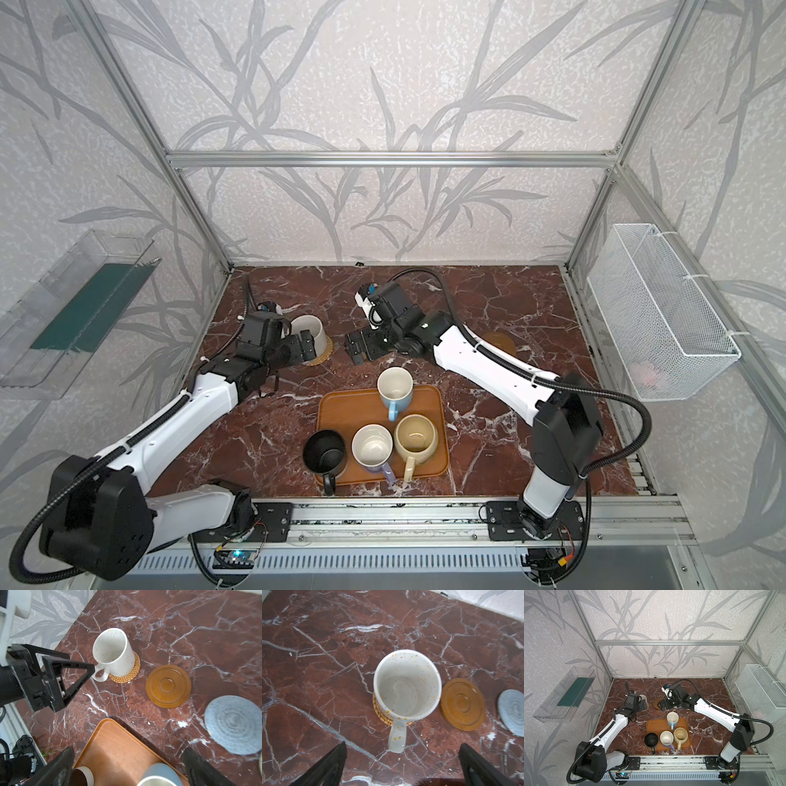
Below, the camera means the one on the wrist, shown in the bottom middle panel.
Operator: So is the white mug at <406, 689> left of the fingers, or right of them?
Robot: Right.
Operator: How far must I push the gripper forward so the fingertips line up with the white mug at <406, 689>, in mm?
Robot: 148 mm.
